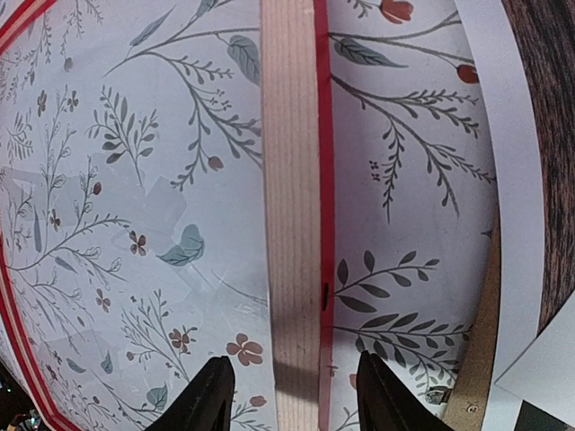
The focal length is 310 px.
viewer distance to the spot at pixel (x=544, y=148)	68 millimeters
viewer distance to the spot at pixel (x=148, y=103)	116 millimeters
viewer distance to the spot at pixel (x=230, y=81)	102 millimeters
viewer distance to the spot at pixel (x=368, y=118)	89 millimeters
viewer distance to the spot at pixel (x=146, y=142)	119 millimeters
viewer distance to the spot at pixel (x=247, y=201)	107 millimeters
